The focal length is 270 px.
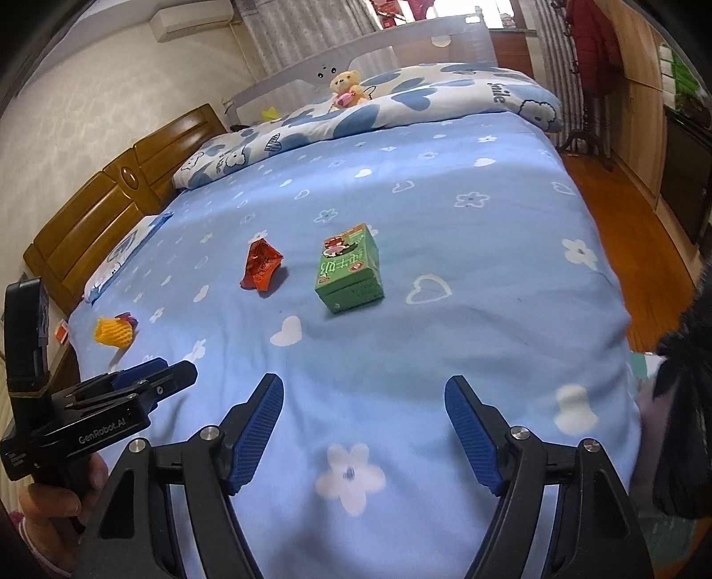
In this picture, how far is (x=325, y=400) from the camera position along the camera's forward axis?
17.4 cm

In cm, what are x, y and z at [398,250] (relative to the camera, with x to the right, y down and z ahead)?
(3.7, -5.5, 26.6)

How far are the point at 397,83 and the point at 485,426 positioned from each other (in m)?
1.224

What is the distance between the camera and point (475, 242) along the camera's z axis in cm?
23.0

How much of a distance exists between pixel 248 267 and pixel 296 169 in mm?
507

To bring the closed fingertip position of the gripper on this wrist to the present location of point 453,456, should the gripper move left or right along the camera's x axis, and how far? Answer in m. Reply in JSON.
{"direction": "right", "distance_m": 0.048}

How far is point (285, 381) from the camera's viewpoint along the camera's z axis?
0.654ft

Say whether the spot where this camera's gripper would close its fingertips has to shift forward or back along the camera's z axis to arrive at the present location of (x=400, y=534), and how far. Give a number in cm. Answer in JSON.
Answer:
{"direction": "back", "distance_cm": 2.8}

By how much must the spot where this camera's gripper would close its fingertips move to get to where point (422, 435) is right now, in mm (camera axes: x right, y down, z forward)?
(33, 34, 7)

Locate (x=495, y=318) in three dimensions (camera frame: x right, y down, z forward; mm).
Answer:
(92, 9, 170)

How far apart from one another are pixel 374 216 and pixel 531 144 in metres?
0.347

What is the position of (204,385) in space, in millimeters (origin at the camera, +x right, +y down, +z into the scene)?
(-152, 77, 231)

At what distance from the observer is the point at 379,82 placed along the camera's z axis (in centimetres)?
91.5

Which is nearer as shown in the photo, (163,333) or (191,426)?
(191,426)

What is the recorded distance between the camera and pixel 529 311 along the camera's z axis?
16.5 centimetres

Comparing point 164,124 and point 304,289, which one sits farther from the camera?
point 164,124

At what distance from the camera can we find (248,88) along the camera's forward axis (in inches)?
53.31

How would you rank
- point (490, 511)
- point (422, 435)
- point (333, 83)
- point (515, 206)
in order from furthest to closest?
1. point (333, 83)
2. point (515, 206)
3. point (422, 435)
4. point (490, 511)

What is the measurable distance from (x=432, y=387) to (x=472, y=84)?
0.903 meters

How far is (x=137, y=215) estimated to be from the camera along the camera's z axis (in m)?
1.199

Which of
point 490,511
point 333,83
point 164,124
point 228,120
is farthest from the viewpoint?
point 228,120

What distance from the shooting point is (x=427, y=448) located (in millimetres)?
130

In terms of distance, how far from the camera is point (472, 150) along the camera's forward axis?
1.341ft

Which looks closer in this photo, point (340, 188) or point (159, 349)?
point (159, 349)

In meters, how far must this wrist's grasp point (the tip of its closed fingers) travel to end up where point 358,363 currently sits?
0.057

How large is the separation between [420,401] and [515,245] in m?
0.162

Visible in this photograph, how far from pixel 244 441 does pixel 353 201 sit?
0.398 m
